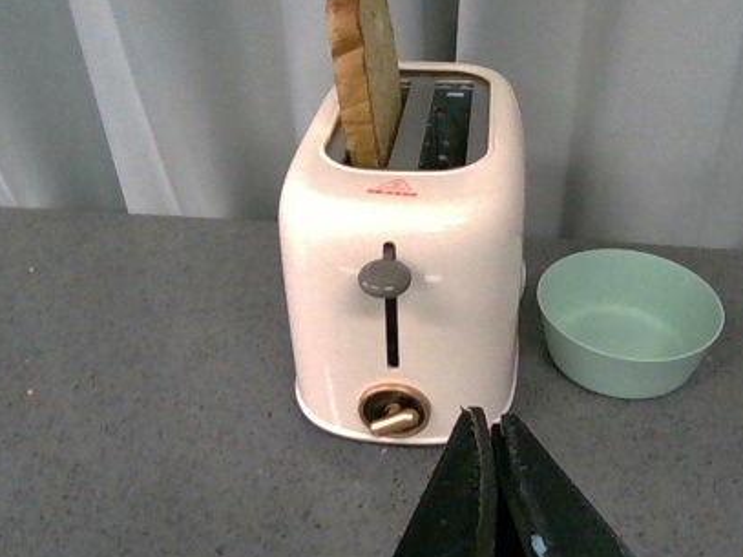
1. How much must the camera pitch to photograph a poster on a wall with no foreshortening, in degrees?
33
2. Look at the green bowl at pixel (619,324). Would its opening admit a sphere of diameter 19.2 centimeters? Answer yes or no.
No.
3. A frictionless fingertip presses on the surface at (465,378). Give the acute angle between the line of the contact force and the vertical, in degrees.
89
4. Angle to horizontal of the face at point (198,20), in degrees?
87
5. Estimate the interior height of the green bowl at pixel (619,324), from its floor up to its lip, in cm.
4.6
